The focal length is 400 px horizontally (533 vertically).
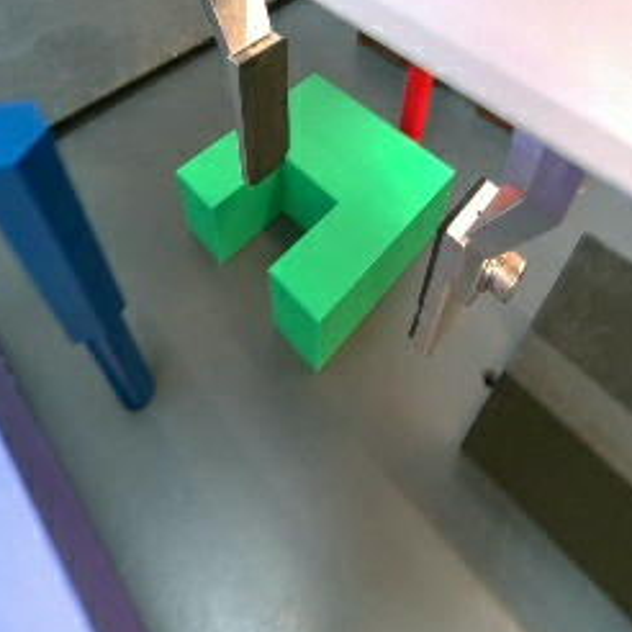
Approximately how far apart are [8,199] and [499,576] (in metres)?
0.177

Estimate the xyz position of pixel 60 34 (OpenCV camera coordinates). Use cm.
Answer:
(-16.1, -13.3, 25.0)

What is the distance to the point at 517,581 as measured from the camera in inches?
5.72

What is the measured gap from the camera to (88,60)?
0.259 m

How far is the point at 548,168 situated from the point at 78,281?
4.98 inches

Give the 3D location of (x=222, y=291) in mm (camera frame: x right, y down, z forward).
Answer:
(-47, -9, 203)

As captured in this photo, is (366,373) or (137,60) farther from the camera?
(137,60)

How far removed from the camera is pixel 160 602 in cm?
14.0

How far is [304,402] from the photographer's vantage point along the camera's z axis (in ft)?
0.578

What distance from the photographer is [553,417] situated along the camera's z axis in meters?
0.123

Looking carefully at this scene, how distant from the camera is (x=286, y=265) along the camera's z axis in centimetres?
17.2

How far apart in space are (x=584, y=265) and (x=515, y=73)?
5.50 inches

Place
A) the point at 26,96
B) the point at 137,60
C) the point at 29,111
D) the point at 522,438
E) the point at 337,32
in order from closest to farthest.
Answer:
the point at 29,111 → the point at 522,438 → the point at 26,96 → the point at 137,60 → the point at 337,32

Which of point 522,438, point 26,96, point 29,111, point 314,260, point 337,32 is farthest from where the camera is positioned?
point 337,32

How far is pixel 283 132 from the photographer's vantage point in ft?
0.571

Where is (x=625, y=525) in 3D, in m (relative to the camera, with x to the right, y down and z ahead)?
(0.094, 0.048, 0.122)

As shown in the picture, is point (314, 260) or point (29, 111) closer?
point (29, 111)

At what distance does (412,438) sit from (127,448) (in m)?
0.119

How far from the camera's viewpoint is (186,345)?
188 millimetres

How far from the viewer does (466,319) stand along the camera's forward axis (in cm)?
19.8

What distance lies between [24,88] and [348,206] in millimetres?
210

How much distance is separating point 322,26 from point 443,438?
0.898ft

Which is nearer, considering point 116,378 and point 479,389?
point 116,378
